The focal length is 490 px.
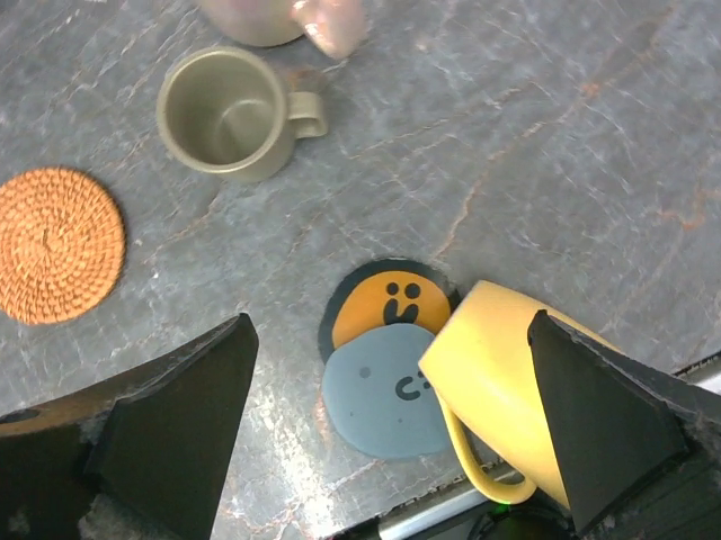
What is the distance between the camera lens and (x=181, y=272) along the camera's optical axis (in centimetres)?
31.4

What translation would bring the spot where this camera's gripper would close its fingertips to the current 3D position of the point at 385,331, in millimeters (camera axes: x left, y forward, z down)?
(-6, 143, 20)

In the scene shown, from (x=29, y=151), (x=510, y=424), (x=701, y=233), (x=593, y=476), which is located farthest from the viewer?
(x=29, y=151)

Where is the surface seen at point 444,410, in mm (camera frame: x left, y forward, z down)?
(-48, 273, 80)

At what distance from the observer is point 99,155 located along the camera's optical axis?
1.057 ft

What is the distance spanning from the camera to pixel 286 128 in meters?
0.261

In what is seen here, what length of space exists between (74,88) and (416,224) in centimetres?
23.6

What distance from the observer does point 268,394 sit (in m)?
0.305

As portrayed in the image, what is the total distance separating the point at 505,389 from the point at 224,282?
0.183 meters

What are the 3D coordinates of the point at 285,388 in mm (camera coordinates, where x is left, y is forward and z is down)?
(45, 304, 73)

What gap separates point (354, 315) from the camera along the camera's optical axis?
0.979ft

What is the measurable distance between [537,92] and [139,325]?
0.287m

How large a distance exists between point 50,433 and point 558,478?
210 mm

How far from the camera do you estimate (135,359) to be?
31.6cm

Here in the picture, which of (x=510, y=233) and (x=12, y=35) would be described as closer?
(x=510, y=233)

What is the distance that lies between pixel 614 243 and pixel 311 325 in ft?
0.625

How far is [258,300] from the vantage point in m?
0.307

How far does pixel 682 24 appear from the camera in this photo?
280 millimetres

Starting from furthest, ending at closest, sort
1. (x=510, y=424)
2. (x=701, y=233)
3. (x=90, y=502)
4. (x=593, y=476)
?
1. (x=701, y=233)
2. (x=510, y=424)
3. (x=593, y=476)
4. (x=90, y=502)

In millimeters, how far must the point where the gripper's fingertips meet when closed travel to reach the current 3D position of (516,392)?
96

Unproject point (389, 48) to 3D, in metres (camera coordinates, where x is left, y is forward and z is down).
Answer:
(-0.018, 0.301, -0.137)

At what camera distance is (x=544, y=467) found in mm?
214

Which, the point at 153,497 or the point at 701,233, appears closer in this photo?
the point at 153,497

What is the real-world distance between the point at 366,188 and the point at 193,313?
0.437 ft

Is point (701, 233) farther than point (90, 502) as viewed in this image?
Yes

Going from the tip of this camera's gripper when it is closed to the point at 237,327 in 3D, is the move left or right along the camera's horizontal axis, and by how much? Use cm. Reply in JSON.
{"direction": "left", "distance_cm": 4.3}

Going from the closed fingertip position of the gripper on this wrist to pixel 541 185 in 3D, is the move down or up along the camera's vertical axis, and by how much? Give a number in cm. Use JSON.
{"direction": "up", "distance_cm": 6.9}
